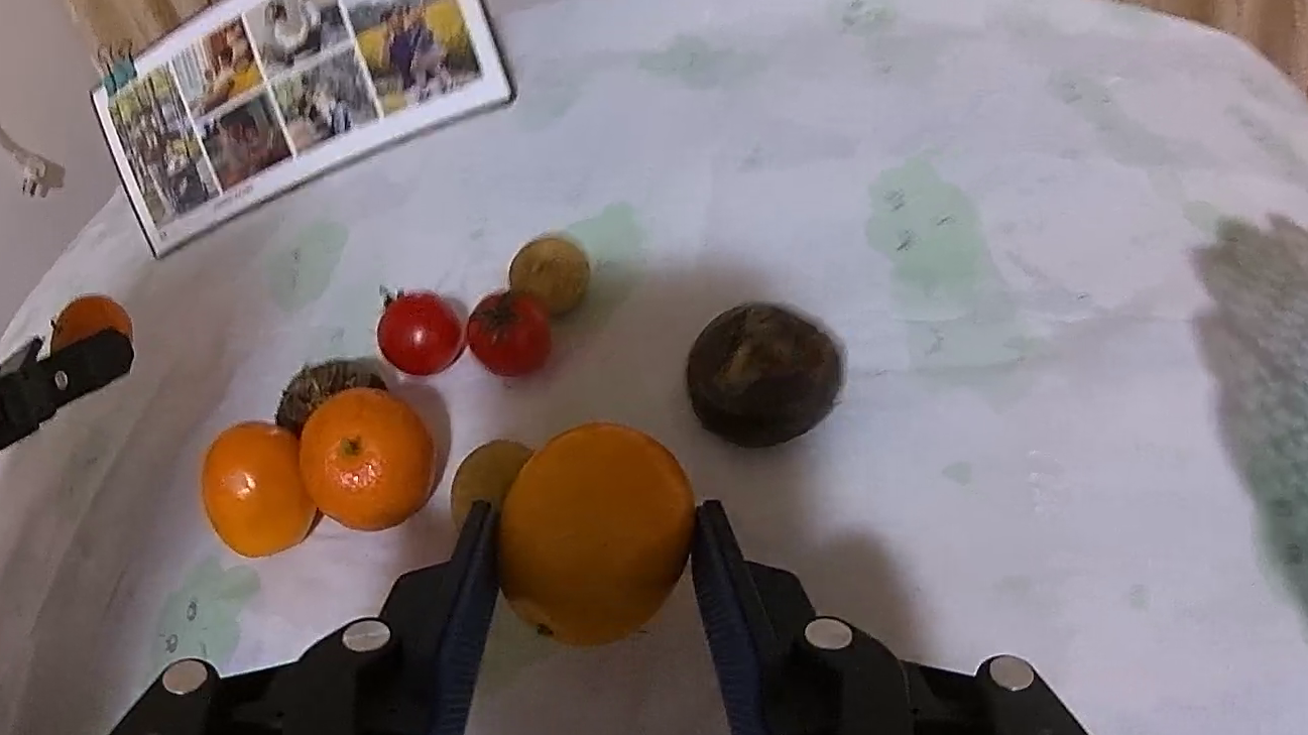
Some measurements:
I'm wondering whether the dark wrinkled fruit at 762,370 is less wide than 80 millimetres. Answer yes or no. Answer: yes
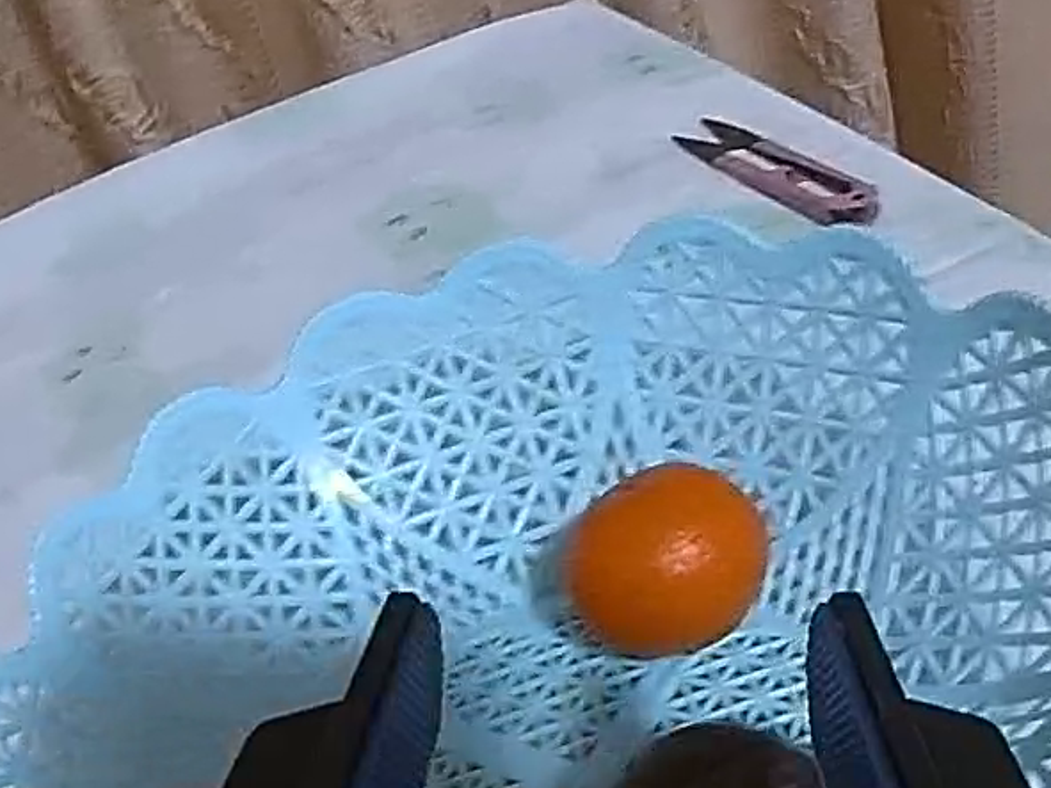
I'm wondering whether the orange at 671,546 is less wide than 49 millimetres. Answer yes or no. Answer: yes
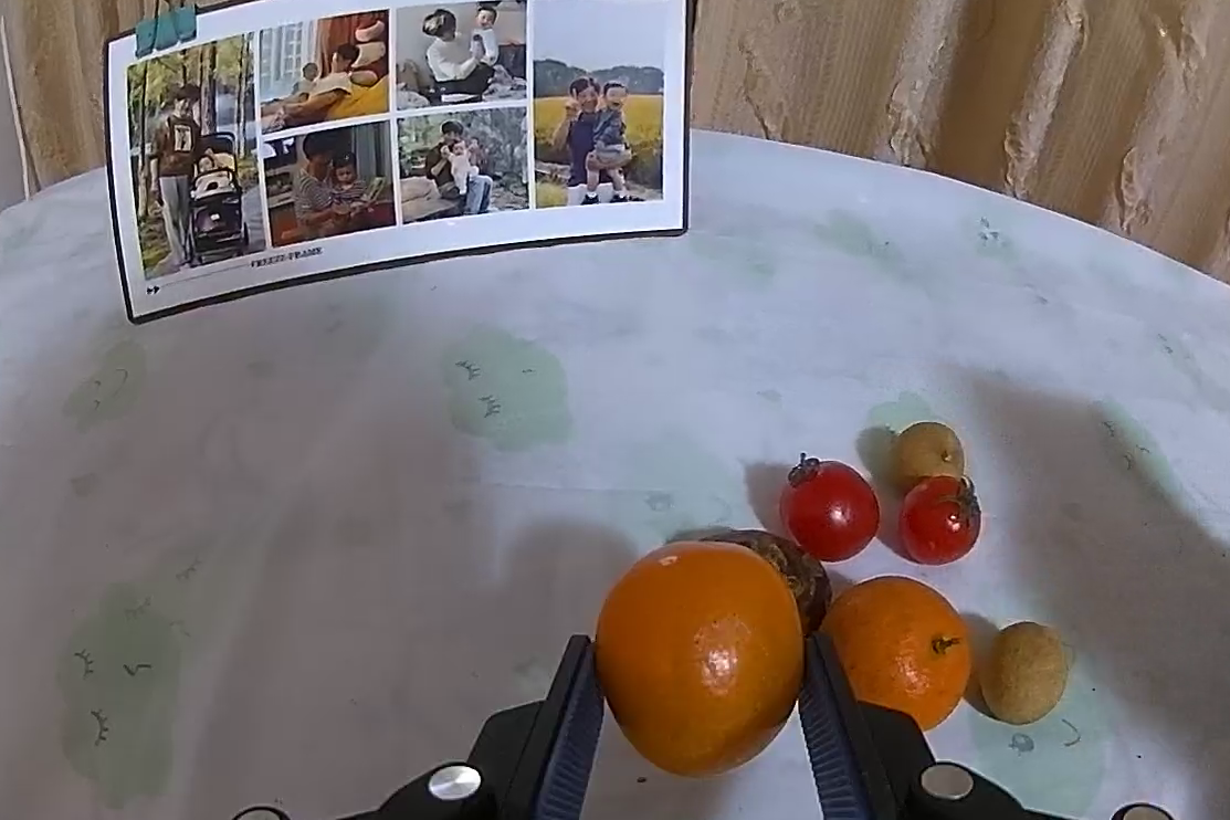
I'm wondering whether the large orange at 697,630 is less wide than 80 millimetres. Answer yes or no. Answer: yes
